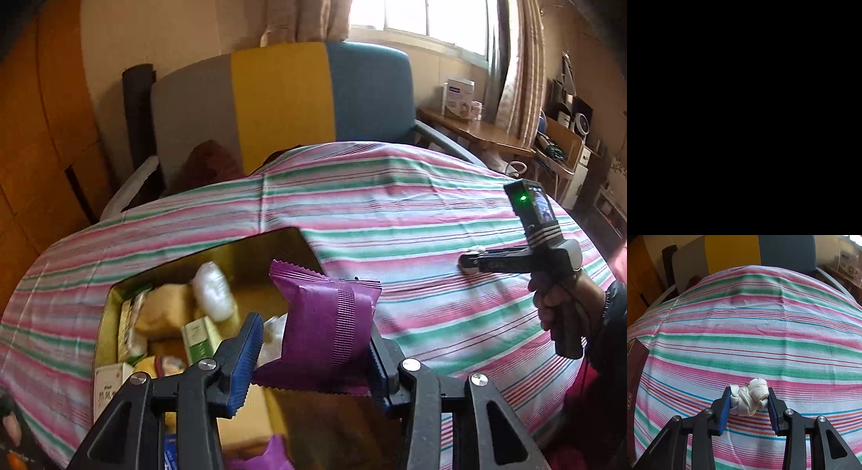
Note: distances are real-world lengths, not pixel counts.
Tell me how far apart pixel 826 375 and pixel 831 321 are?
0.413 ft

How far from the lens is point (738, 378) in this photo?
0.139 meters

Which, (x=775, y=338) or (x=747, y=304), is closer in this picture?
(x=775, y=338)

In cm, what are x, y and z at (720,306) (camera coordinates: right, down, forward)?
(-5.4, -10.3, 23.1)

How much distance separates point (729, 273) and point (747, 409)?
308mm

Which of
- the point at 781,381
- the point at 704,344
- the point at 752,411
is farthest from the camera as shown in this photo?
the point at 704,344

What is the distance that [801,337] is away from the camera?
0.158 m

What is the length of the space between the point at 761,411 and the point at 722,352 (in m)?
0.098

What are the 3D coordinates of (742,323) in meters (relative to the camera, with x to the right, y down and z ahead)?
(-0.004, -0.051, 0.193)

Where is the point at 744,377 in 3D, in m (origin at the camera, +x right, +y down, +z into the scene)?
(0.000, 0.031, 0.138)

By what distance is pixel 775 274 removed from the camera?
22.1 centimetres

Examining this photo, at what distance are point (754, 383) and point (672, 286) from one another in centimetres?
110.8

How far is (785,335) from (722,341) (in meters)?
0.099

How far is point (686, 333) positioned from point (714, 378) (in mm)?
125

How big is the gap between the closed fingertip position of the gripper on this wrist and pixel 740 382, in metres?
0.017

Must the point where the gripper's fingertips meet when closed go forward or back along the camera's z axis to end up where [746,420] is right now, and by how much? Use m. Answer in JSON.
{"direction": "back", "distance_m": 0.019}

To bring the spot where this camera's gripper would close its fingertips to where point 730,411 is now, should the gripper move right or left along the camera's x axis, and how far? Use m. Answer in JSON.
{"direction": "left", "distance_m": 0.020}

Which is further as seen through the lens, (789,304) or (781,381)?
(789,304)

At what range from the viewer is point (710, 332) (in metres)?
0.193

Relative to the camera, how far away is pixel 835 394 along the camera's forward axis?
102 mm

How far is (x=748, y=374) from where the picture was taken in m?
0.139

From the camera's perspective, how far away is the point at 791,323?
0.582 ft

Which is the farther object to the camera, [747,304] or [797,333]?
[747,304]

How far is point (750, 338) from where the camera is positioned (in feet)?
0.559

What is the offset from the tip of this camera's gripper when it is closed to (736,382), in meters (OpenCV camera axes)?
(-0.015, -0.010, 0.010)

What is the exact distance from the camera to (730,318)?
8.05 inches

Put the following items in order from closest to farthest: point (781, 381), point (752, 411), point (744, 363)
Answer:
point (752, 411) → point (781, 381) → point (744, 363)
